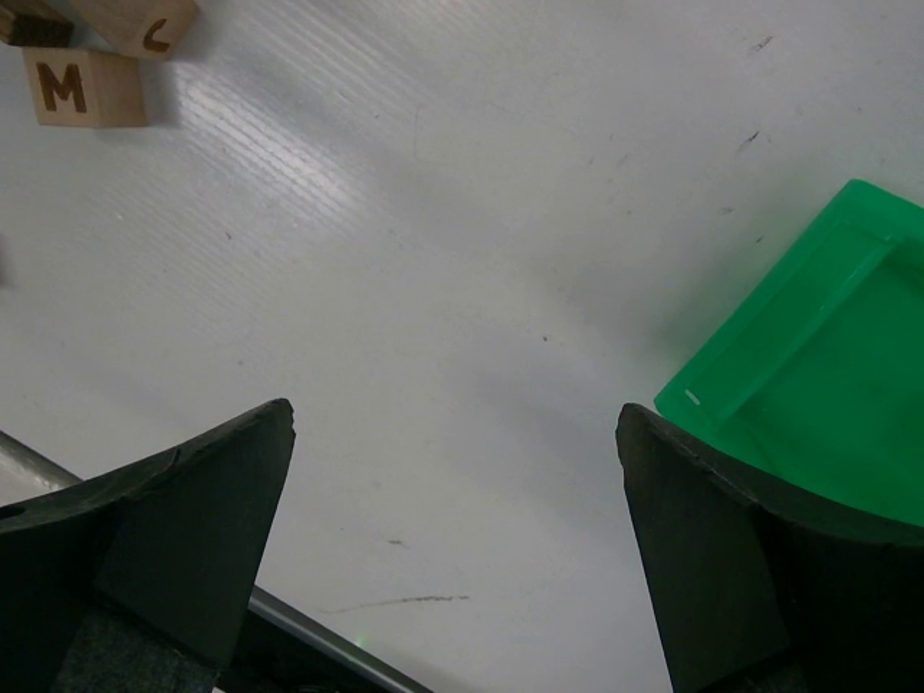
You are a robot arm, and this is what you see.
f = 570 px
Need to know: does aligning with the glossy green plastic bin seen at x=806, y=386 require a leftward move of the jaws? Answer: No
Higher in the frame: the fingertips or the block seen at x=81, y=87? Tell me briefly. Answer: The block seen at x=81, y=87 is higher in the frame.
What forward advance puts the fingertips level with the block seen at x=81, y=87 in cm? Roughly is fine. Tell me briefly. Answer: 15 cm from the fingertips.
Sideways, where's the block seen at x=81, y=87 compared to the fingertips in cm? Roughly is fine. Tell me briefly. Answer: Best guess: 16 cm left.
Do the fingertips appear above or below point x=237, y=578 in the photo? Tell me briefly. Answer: The fingertips appear above point x=237, y=578 in the photo.
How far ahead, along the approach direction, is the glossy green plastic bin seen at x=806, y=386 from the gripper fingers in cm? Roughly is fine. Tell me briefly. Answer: Something like 8 cm.
